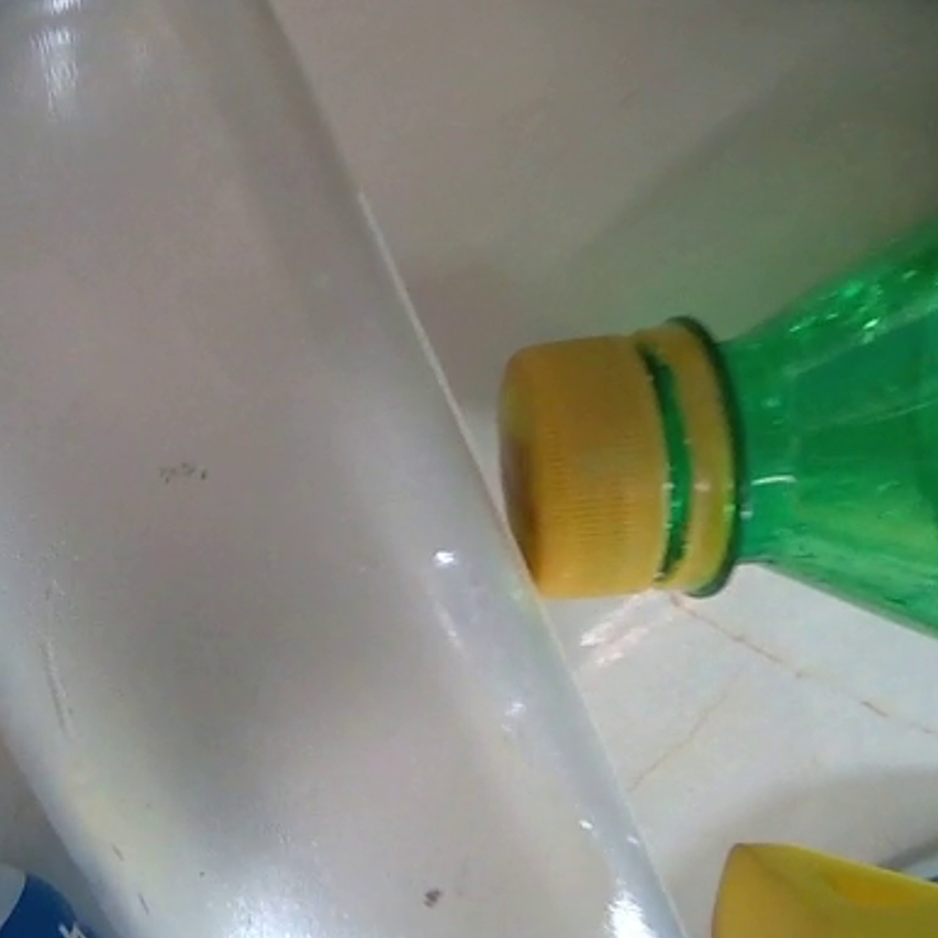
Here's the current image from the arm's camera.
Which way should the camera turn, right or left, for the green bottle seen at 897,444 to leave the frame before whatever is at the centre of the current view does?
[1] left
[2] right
[1]
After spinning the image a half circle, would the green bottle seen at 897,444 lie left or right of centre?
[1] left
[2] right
[1]
